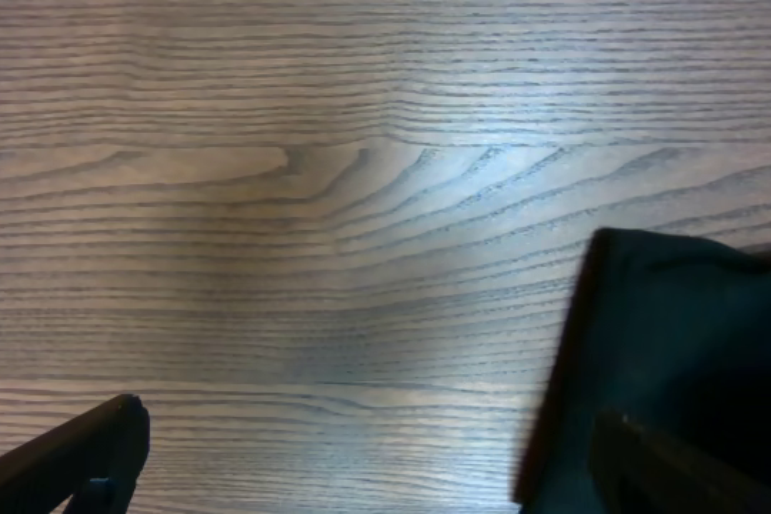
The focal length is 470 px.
> Fingertips: closer than 38 centimeters to the black fabric located at (694, 333)? Return a boolean.
True
